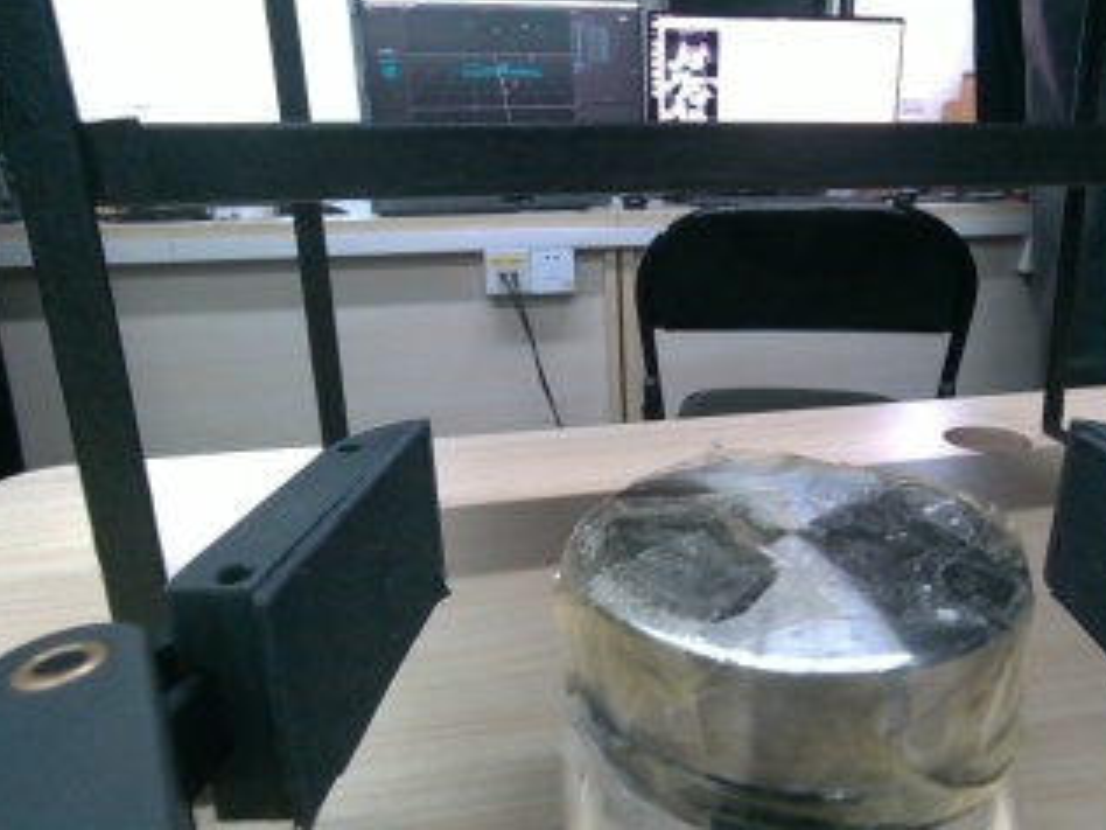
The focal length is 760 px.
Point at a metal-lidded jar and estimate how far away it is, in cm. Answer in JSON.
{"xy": [796, 639], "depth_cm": 7.1}
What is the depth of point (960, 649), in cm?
7.0
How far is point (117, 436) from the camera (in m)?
0.16
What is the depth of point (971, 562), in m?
0.08
